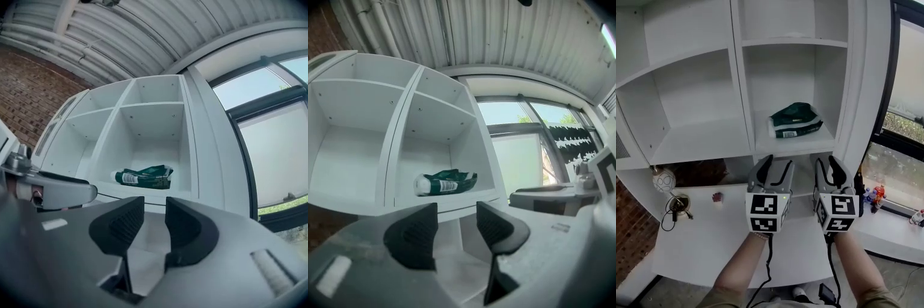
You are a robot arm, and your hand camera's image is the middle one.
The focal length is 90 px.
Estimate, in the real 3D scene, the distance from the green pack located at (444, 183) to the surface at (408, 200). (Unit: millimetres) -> The distance is about 82mm.
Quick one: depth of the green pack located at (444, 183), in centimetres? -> Maybe 18.5cm.
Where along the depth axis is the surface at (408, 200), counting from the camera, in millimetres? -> Roughly 120mm.
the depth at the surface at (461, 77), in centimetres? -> It's roughly 102.9cm from the lens.
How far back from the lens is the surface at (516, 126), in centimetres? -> The surface at (516, 126) sits about 95.4cm away.
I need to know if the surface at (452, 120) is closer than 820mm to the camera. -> yes
